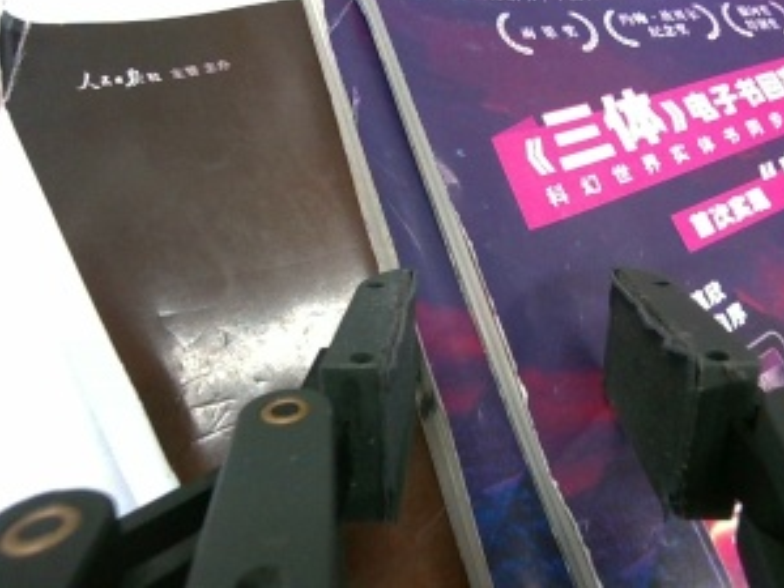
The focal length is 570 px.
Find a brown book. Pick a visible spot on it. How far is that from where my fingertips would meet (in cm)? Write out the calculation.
Where the fingertips would meet: pixel (514, 312), depth ≈ 11.4 cm
Brown book: pixel (189, 223), depth ≈ 11.7 cm
Ahead = object depth - fingertip depth = 11.7 - 11.4 = 0.3 cm
Right of the fingertips ≈ -6.7 cm
Down from the fingertips ≈ -1.8 cm
Straight-line distance = sqrt(ahead^2 + right^2 + down^2) = sqrt(0.3^2 + (-6.7)^2 + (-1.8)^2) = 6.9 cm
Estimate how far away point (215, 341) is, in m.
0.108
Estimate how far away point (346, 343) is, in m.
0.074
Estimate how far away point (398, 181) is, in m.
0.129
